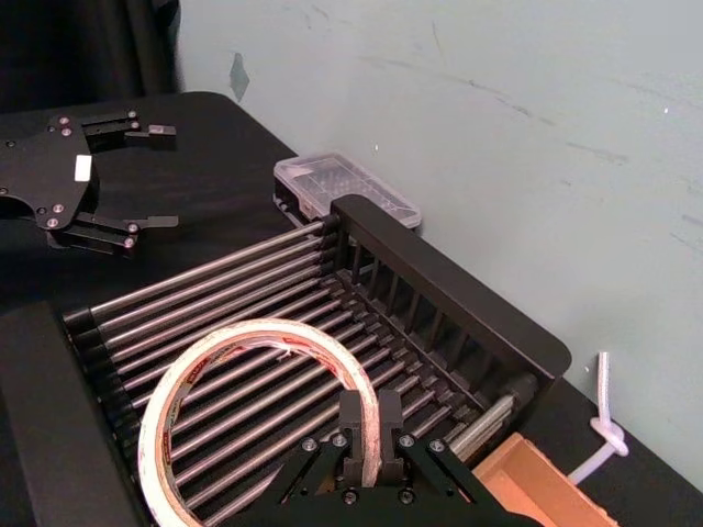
(1) What's the distance from my viewpoint to the point at x=491, y=393? Tell me briefly.
Solution: The camera is 300 millimeters from the point at x=491, y=393.
(2) 1200 millimeters — is the point at x=322, y=62 closer than that to the camera? Reply YES or NO.
Solution: YES
(3) Which of the point at x=246, y=21 and the point at x=561, y=383 is the camera farther from? Tell me briefly.
Solution: the point at x=246, y=21
(4) What is the distance between the camera and the point at x=465, y=292? Tell me briefly.
Solution: Its depth is about 296 millimeters.
(5) Camera distance of the point at x=185, y=69? Tell me briefly.
Solution: Depth: 895 millimeters.
